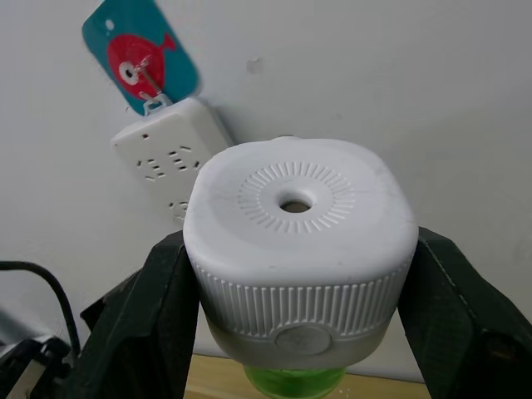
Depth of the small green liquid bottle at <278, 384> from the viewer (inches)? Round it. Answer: 4 in
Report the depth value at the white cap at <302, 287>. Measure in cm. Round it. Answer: 7 cm
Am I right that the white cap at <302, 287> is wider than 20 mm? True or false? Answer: True
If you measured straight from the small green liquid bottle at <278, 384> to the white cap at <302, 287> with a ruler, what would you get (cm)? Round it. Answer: 5 cm
